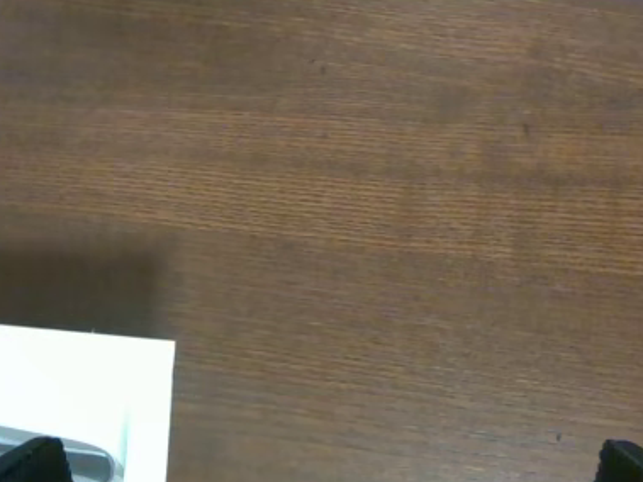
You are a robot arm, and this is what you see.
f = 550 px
**Question:** Is point (50, 338) or is point (598, 124) the farther one from the camera?
**Answer:** Point (598, 124)

**Question:** Please tell me the depth of point (552, 140) as seen from the camera.
**Answer:** Approximately 29.0 centimetres

**Question:** Measure the straight-line distance from point (487, 377) to point (50, 338).
**Answer:** Approximately 20.9 centimetres

**Question:** Estimate how far from the lens point (55, 124) is.
**Answer:** Approximately 30.9 centimetres

**Question:** camera to point (219, 452) distance pls
**Answer:** Approximately 28.0 centimetres

**Question:** Estimate the camera's range to point (465, 95).
**Answer:** Approximately 29.6 centimetres

